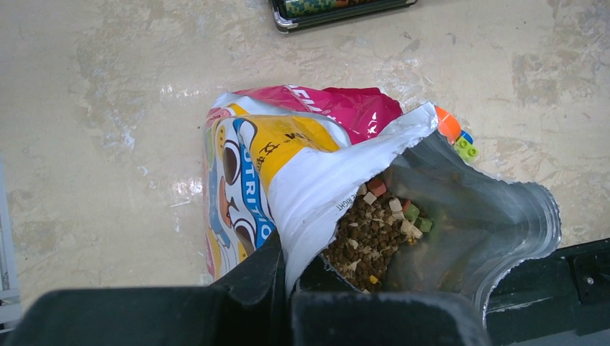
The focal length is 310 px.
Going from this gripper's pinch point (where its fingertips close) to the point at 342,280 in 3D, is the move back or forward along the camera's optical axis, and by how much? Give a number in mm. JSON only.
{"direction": "back", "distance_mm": 67}

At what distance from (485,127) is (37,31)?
626 millimetres

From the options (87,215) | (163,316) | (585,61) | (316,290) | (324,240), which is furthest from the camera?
(585,61)

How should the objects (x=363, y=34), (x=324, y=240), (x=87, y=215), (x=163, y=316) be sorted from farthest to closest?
(x=363, y=34) → (x=87, y=215) → (x=324, y=240) → (x=163, y=316)

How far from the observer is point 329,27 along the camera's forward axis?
43.7 centimetres

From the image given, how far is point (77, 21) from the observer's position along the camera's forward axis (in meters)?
0.404

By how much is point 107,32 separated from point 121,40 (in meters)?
0.020

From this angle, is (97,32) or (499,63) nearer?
(97,32)

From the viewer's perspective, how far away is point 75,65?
401 millimetres

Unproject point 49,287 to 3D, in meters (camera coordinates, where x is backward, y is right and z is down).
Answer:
(-0.383, -0.327, 0.139)

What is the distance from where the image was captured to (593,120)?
0.472 meters

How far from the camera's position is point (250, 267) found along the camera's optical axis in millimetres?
89

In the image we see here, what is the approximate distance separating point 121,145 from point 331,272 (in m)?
0.409

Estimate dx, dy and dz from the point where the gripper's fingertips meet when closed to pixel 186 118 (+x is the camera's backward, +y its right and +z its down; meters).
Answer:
(-0.263, -0.157, -0.100)

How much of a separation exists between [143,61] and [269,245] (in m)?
0.407

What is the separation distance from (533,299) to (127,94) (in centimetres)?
63.3

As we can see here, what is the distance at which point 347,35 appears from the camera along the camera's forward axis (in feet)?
1.444

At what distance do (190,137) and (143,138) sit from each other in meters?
0.061

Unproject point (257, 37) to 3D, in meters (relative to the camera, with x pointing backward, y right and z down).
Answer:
(-0.427, -0.072, -0.192)

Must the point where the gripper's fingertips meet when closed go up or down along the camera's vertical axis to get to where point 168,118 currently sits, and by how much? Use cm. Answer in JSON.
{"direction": "up", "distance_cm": 10.0}

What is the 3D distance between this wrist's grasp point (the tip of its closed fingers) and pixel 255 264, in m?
0.058

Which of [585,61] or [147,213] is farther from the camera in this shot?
[585,61]

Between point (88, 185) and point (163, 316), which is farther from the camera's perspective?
point (88, 185)

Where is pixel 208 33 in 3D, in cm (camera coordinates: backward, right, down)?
(-42.0, -13.8, -19.4)

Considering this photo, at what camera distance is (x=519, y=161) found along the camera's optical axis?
45.6 centimetres

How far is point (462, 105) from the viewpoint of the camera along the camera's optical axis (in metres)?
0.451

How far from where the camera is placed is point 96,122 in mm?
399
